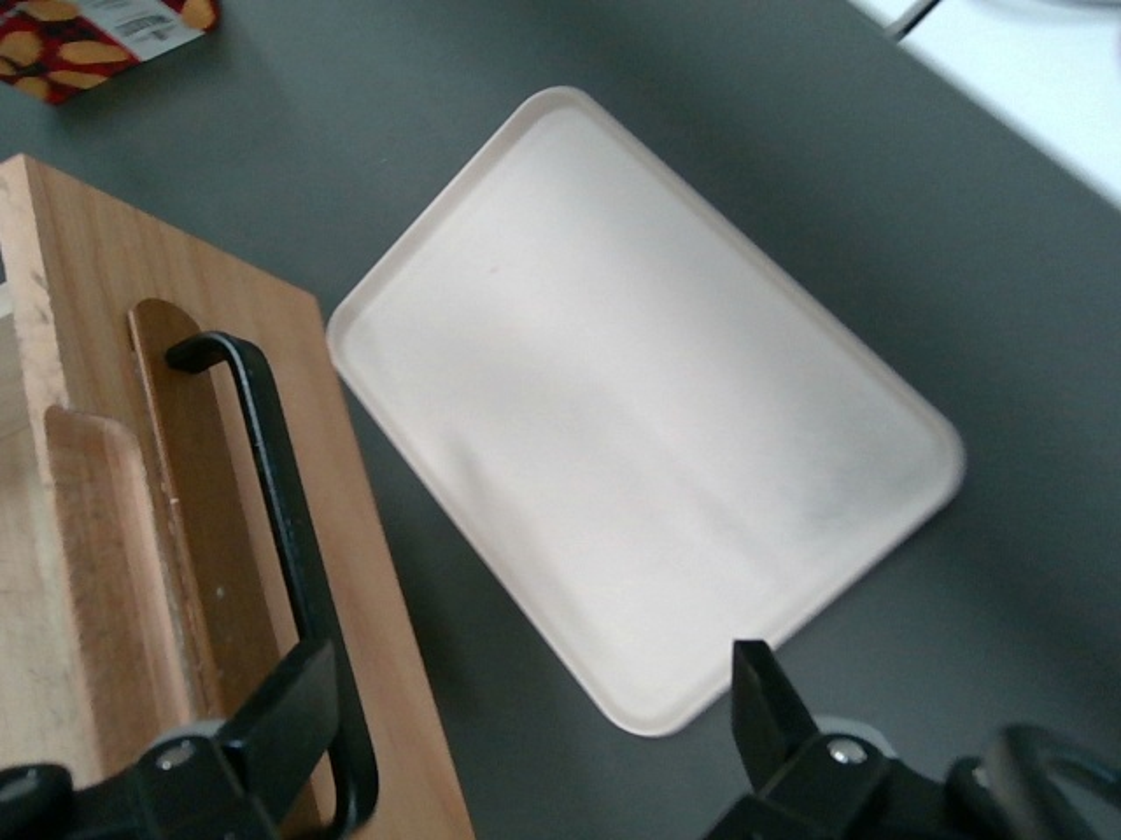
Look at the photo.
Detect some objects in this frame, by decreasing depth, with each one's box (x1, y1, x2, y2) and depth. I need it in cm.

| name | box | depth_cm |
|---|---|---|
| white rectangular tray | [329, 89, 963, 735] | 44.5 |
| wooden box | [0, 158, 471, 840] | 18.9 |

